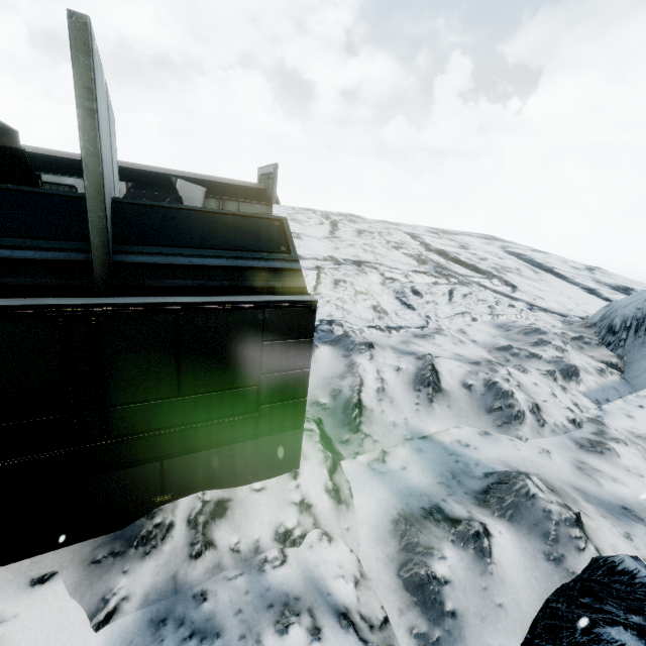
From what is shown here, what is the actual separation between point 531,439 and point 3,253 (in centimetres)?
882

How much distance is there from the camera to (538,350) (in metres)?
10.8

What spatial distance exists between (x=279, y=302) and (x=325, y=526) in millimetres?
3053

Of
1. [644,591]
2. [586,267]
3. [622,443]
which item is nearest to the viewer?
[644,591]

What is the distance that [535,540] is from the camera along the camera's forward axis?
4223 mm

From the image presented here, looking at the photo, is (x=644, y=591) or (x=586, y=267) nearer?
(x=644, y=591)

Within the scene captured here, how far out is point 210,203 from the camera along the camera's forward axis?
1452 cm

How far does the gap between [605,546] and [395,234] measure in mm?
27564

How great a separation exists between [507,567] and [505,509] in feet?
2.61

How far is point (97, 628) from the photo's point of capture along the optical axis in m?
3.08

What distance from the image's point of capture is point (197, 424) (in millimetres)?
3756

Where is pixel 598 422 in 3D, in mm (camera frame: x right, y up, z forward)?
(6516, -2355, 7652)

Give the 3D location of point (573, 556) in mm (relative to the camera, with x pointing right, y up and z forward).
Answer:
(3140, -2925, 4043)

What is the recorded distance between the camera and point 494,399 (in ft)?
24.6

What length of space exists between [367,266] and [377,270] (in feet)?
1.74

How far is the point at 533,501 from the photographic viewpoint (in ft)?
15.0

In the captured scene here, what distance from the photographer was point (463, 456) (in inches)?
236

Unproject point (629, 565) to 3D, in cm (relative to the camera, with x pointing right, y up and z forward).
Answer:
(346, -274, 365)

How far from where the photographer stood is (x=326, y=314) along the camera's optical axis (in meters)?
11.2

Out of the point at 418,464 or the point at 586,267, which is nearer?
the point at 418,464

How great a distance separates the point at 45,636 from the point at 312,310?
13.2 ft

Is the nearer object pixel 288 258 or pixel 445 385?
pixel 288 258

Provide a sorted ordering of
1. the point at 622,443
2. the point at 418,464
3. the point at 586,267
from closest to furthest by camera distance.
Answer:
the point at 418,464 → the point at 622,443 → the point at 586,267
